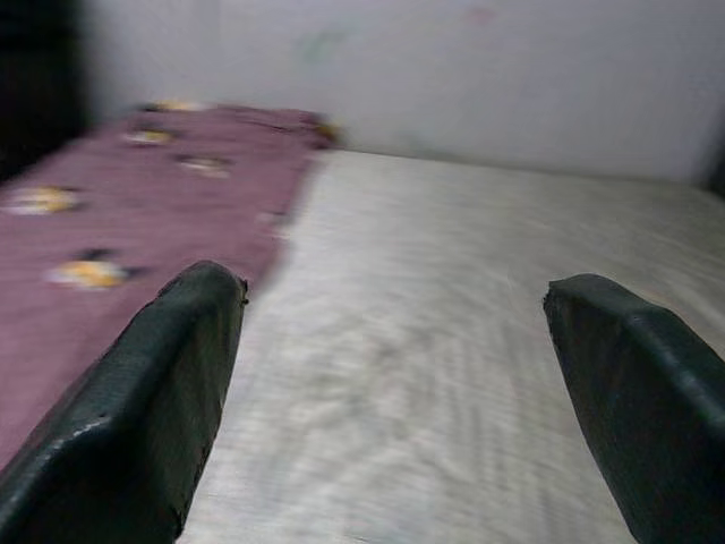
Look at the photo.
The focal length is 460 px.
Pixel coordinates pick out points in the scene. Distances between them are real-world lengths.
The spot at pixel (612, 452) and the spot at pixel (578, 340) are 21 millimetres apart.
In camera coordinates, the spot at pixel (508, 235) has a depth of 971 millimetres.
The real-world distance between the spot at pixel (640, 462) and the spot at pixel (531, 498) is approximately 471 millimetres.
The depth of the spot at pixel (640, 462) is 72 millimetres.
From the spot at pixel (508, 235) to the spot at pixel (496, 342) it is 358 millimetres.
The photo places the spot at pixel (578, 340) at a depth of 90 millimetres.
